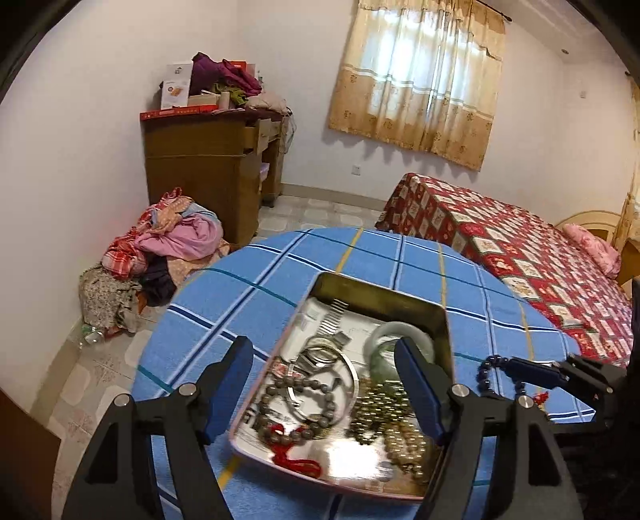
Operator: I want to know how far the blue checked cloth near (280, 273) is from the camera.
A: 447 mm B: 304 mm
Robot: B
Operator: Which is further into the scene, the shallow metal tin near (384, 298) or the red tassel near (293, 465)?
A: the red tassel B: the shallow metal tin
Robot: B
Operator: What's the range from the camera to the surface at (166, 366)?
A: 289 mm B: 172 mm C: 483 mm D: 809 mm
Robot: B
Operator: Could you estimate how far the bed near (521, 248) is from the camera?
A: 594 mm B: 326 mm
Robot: A
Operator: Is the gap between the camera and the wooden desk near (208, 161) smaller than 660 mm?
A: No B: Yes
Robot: A
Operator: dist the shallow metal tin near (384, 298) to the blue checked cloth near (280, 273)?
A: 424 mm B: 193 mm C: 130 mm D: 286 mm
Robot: C
